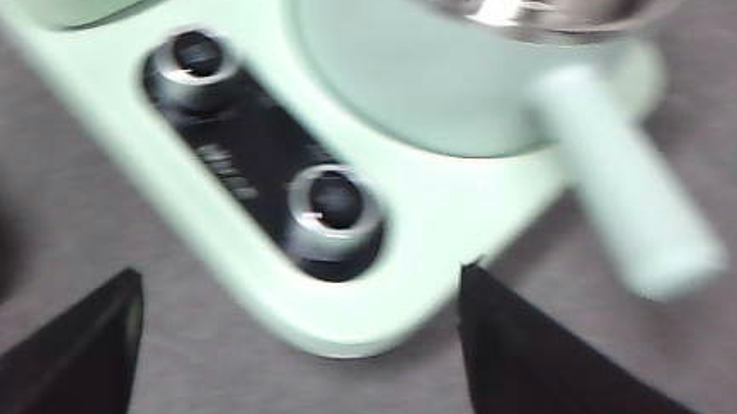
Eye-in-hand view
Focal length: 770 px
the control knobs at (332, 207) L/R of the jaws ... right
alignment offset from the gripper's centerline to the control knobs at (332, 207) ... right by 1.2 centimeters, down by 6.9 centimeters
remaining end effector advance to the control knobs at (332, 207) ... 15.5 centimeters
